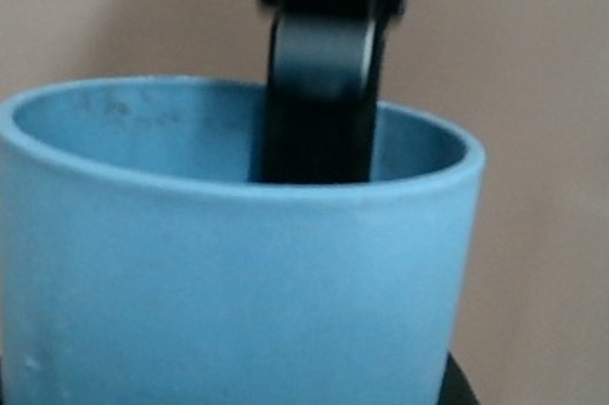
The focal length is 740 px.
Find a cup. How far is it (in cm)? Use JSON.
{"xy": [225, 339], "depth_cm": 9.3}
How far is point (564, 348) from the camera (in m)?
0.564
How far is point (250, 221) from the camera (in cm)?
8.9
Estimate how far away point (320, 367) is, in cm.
9.7
